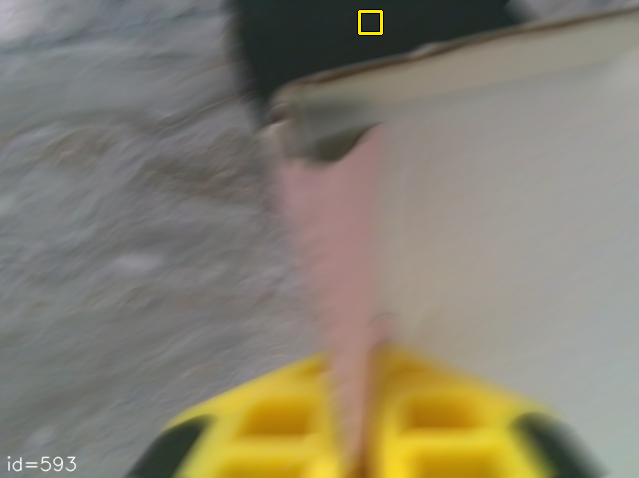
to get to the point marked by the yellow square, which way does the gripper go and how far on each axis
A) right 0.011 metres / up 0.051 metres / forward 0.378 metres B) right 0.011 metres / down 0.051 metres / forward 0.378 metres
A) right 0.011 metres / up 0.051 metres / forward 0.378 metres

